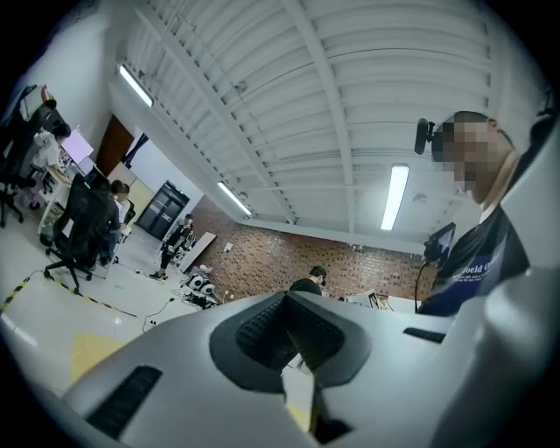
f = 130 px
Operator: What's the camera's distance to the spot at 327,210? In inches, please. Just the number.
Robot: 108.0
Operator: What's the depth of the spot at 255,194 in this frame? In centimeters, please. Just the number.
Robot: 335.5
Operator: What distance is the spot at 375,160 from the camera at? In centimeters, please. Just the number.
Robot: 141.3
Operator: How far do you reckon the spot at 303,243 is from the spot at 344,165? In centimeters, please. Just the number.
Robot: 198.1
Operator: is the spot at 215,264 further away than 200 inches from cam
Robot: No
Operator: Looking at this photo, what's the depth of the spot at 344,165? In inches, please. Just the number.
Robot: 58.8
